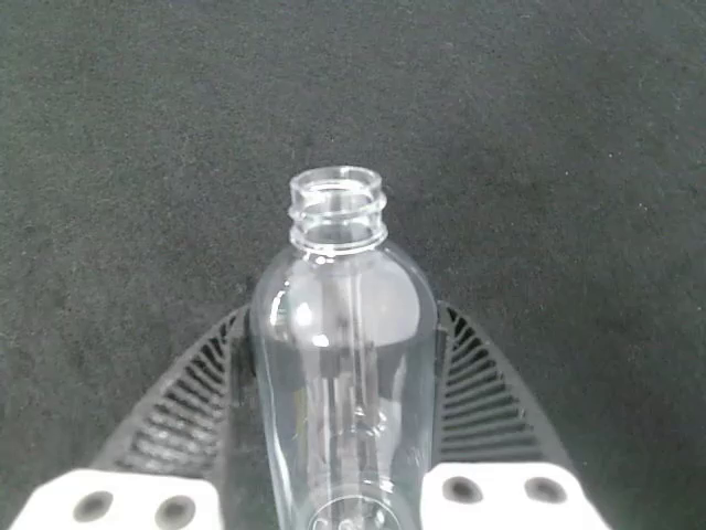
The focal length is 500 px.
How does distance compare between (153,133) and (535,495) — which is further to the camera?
(153,133)

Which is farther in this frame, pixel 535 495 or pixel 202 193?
pixel 202 193

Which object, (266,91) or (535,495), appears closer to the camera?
(535,495)

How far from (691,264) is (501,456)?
0.542 feet

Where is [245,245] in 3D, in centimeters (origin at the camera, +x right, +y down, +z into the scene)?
(-4.4, -0.6, 21.8)

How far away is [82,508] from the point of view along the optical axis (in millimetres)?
76

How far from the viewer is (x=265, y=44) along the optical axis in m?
0.24

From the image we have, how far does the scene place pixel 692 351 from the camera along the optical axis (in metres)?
0.20

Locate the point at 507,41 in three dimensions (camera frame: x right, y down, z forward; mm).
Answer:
(74, -101, 233)

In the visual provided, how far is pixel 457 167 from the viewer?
0.22 m

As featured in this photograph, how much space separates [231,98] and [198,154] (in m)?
0.03

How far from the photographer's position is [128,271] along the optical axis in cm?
22.0

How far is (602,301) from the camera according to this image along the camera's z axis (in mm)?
202

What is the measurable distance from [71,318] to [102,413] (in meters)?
0.04

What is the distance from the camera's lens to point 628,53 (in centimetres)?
22.7

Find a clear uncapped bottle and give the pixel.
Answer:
(340, 331)

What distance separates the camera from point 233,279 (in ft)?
0.70

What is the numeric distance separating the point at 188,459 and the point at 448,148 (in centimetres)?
17.2
